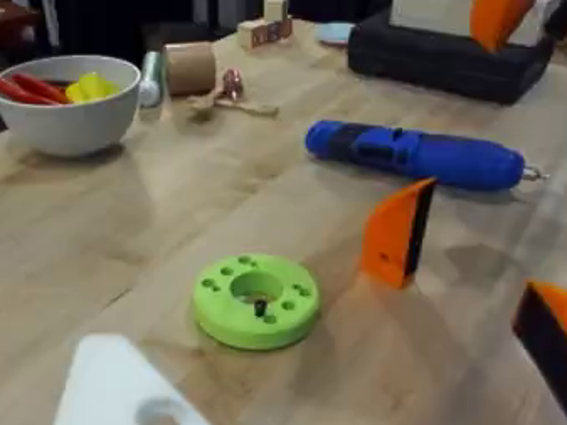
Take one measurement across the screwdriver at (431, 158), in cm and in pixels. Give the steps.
Real size ≈ 23.7 cm
Opposite edges: (306, 140), (547, 175)
Size in the image = √((547 − 306)² + (175 − 140)²) = 244 px
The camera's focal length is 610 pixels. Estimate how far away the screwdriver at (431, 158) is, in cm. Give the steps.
Depth = focal length × real size ÷ size in the image = 610 × 23.7 ÷ 244 = 59.2 cm
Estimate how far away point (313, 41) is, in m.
0.976
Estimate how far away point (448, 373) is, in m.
0.392
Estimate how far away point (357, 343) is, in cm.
41.5
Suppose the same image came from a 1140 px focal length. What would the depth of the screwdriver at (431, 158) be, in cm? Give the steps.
Depth = focal length × real size ÷ size in the image = 1140 × 23.7 ÷ 244 = 110.7 cm
